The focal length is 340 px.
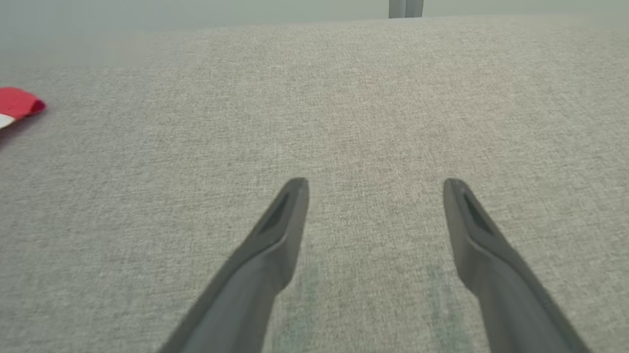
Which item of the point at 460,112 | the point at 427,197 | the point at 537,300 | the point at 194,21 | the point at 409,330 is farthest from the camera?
the point at 194,21

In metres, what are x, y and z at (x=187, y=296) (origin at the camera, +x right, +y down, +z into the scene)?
(-0.043, 0.042, 0.125)

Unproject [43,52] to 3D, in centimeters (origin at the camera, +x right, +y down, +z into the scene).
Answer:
(-20.3, -9.4, 28.0)

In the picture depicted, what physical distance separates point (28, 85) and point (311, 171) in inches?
8.28

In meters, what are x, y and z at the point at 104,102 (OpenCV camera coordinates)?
(-0.123, -0.044, 0.220)

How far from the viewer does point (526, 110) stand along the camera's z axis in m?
0.178

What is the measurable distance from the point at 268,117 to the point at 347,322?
11.9 cm

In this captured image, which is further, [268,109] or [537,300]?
[268,109]

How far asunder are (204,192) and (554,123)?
0.181 metres

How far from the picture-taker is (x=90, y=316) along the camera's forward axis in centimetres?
12.4

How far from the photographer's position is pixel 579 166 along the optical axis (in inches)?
5.73

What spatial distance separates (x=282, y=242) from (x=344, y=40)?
0.216 meters

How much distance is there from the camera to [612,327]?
0.325 feet

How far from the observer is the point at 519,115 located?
0.578 ft

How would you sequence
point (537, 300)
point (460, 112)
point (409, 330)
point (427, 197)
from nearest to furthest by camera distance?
point (537, 300) → point (409, 330) → point (427, 197) → point (460, 112)

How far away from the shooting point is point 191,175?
6.55 inches

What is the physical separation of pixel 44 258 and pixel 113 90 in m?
0.124

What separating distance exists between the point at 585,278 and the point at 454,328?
0.177ft

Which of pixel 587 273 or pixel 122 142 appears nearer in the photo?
pixel 587 273

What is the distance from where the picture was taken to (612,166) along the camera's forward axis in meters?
0.144

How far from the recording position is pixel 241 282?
0.250 ft

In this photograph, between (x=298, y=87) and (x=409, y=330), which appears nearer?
(x=409, y=330)

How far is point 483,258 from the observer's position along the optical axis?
76mm
